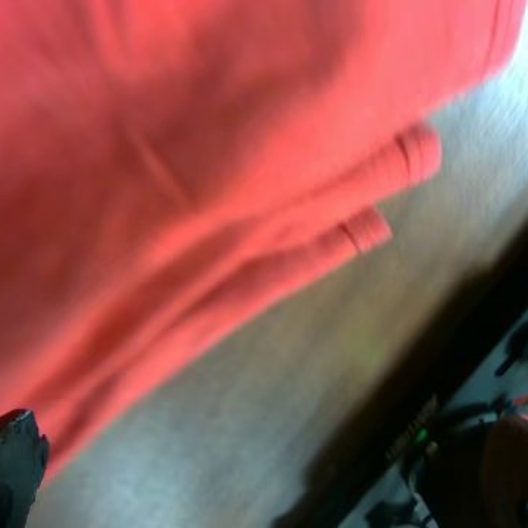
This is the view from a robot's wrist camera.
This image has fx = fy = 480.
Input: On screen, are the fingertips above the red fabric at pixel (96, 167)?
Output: no
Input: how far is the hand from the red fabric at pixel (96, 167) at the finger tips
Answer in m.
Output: 0.117
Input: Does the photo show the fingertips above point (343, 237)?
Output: no
